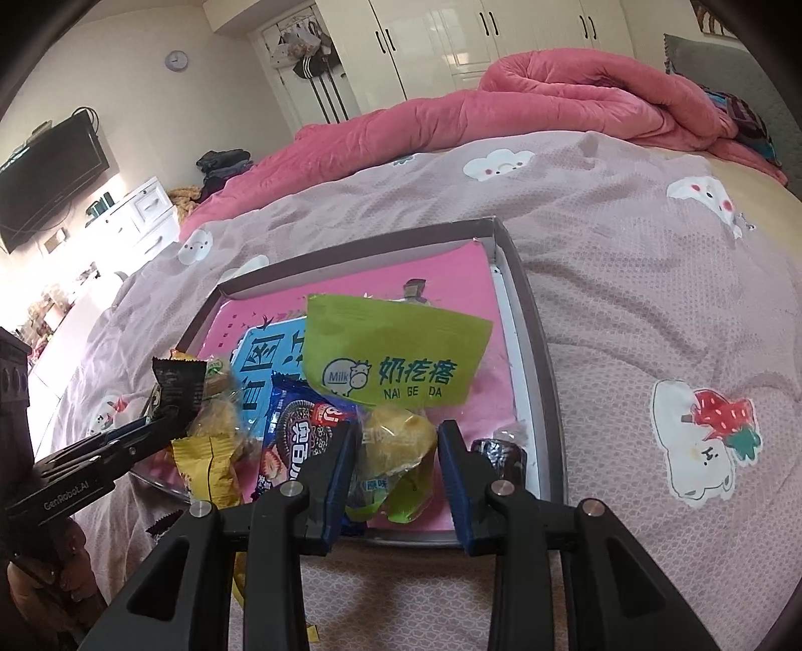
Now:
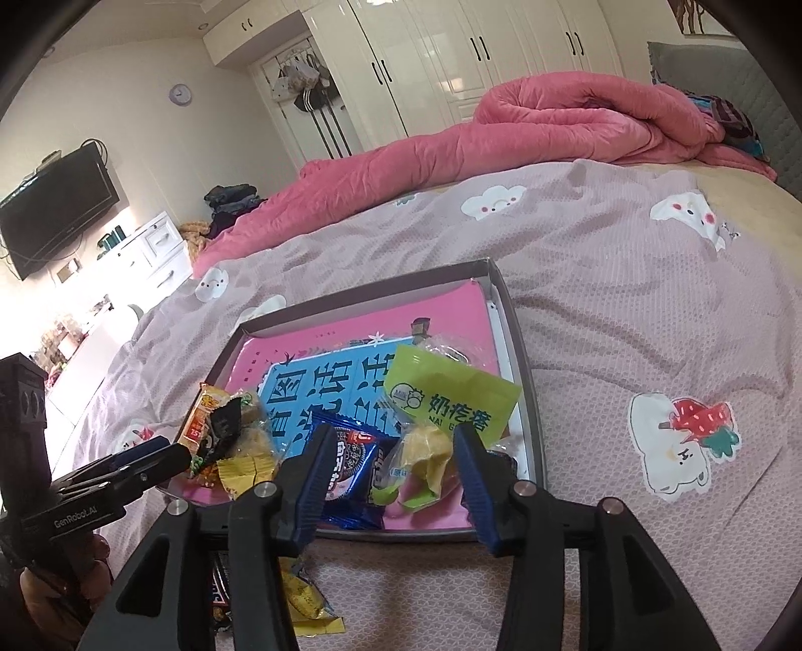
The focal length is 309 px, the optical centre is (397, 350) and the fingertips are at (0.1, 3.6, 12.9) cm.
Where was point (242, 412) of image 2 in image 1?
[207, 381]
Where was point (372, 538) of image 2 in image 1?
[358, 540]
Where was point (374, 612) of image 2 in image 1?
[352, 622]
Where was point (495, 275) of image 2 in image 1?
[502, 235]
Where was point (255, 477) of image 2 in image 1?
[212, 462]
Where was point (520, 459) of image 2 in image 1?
[530, 451]
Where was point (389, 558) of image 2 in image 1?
[371, 562]
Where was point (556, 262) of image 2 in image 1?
[569, 227]
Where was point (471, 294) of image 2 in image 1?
[474, 255]
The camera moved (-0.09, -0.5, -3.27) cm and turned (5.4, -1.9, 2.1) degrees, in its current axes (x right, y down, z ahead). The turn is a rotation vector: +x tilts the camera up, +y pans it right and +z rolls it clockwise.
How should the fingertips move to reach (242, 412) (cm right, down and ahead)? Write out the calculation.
In image 1: (207, 381)
Lens distortion: too large to triangulate
Estimated depth ≈ 22.4 cm
Right of the camera ≈ -12.6 cm
Down from the camera ≈ 5.1 cm
Offset = (right, down, depth) - fingertips = (-12.6, 5.1, 22.4) - (0.1, 3.6, 12.9) = (-12.7, 1.5, 9.5) cm
Between the fingers? no
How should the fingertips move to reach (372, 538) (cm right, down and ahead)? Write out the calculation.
In image 1: (358, 540)
Lens distortion: large, but it has little effect on this depth
Corrected for the turn = (358, 540) rotated by (-5.4, 1.9, -2.1) degrees = (374, 583)
Disparity in y = 583 - 538 = 45 px
Pixels from centre = 583 - 350 = 233 px
Depth = (focal length * move down - pixels from centre * move ahead) / disparity = (309 * (-0.5) - 233 * (-3.27)) / 45 = (-154.5 - (-761.91)) / 45 = 607.41 / 45 = 13.5 cm
Right of the camera ≈ -1.3 cm
Down from the camera ≈ 9.5 cm
Offset = (right, down, depth) - fingertips = (-1.3, 9.5, 13.5) - (0.1, 3.6, 12.9) = (-1.4, 5.9, 0.6) cm
Between the fingers? no
